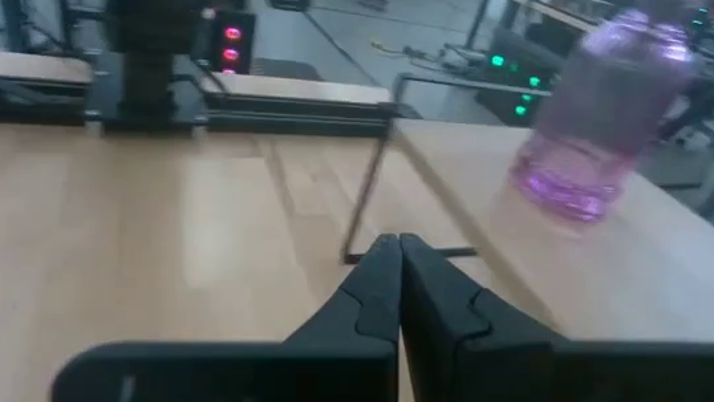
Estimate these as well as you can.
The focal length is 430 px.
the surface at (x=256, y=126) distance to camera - 535 mm
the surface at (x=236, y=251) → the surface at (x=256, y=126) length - 216 mm
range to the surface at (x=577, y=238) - 238 mm
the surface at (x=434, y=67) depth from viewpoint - 3845 mm
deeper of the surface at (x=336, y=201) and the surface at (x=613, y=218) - The surface at (x=336, y=201)
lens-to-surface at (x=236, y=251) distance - 370 mm
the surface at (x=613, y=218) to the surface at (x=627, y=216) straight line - 14 mm
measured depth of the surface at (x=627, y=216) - 274 mm
